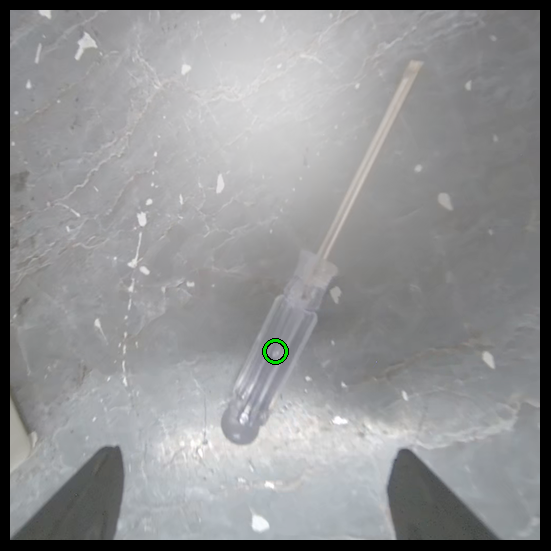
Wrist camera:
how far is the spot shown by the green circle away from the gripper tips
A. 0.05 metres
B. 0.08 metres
A
